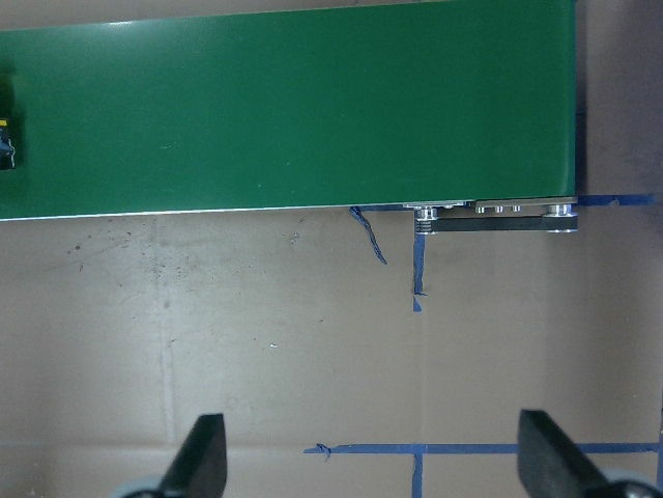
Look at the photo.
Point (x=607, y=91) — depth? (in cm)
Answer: 43.3
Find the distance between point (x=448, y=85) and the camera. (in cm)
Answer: 37.1
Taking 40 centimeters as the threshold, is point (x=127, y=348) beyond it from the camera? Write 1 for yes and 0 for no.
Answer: 1
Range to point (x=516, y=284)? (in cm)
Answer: 45.6
